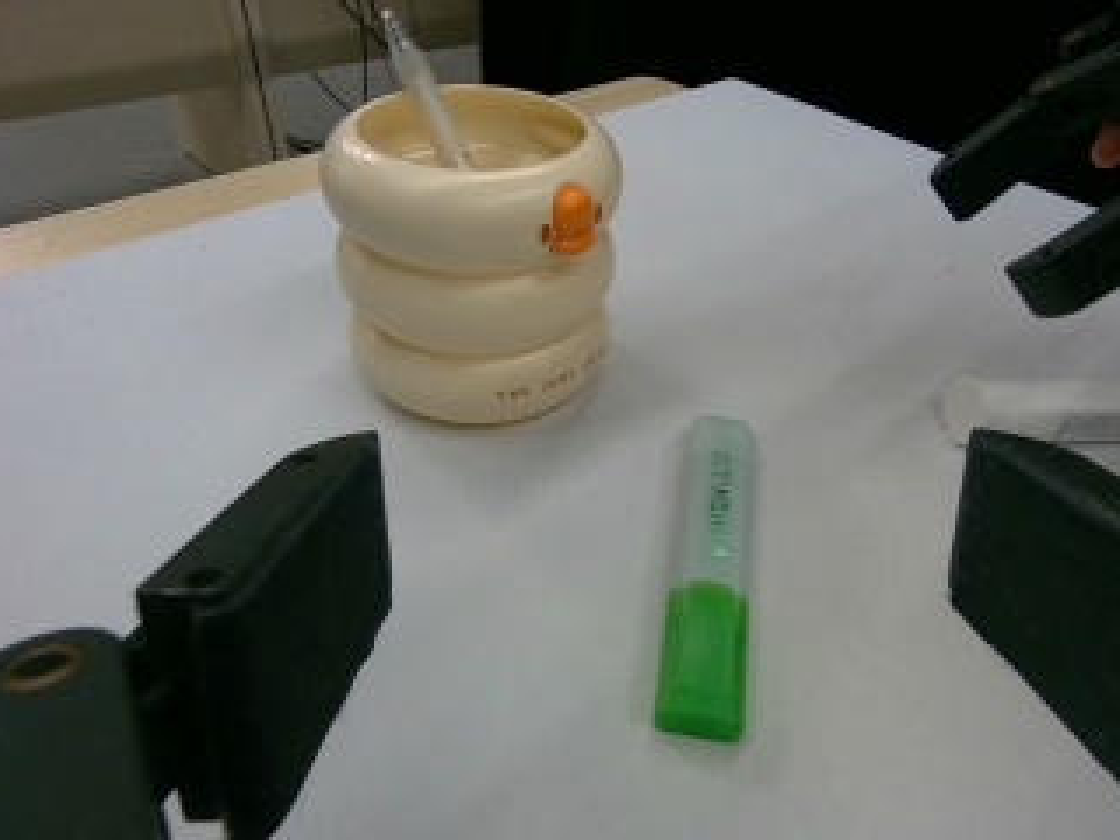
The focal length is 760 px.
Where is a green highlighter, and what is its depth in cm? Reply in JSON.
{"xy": [701, 656], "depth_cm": 20.9}
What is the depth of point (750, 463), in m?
0.27
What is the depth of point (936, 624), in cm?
23.9
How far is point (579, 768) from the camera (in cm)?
19.6
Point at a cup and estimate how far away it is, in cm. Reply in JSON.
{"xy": [474, 264], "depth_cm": 24.1}
